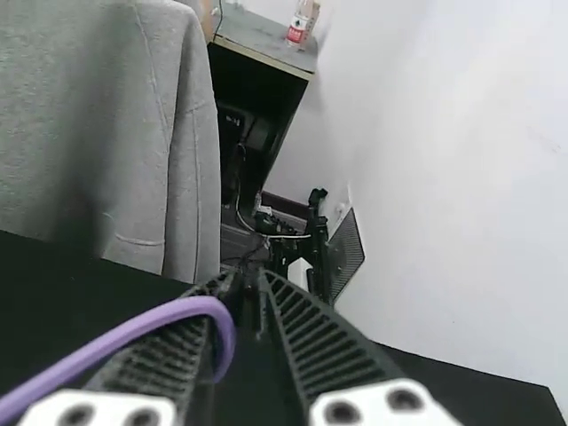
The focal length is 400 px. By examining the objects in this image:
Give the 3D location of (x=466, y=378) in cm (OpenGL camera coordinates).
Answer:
(23.1, -20.8, -49.1)

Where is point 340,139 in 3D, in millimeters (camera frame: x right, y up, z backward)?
(267, 292, -1694)

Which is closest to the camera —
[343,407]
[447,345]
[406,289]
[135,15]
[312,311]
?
[343,407]

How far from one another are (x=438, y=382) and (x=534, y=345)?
0.228 m

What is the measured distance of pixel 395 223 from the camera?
3.635 ft

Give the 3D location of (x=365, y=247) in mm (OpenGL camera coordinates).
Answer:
(271, -119, -1234)

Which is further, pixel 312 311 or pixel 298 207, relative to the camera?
pixel 298 207

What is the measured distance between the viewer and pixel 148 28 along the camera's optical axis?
48.4cm

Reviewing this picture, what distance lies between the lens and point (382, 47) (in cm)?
148.3

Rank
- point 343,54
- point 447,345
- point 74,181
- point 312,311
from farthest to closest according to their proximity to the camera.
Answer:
point 343,54, point 447,345, point 74,181, point 312,311

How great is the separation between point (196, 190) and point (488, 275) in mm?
538

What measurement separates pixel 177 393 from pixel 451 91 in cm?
113.7

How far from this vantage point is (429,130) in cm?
109.7

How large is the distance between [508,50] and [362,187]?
2.076 ft

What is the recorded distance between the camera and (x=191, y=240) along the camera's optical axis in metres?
0.662

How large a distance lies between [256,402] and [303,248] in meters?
1.233

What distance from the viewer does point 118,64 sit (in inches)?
19.77

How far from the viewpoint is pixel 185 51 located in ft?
1.683

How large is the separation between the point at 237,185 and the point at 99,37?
1.395 m

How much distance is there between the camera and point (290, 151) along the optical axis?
178.7cm

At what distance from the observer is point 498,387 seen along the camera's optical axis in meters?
0.500

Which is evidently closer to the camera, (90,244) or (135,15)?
(135,15)

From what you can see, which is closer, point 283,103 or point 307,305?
point 307,305
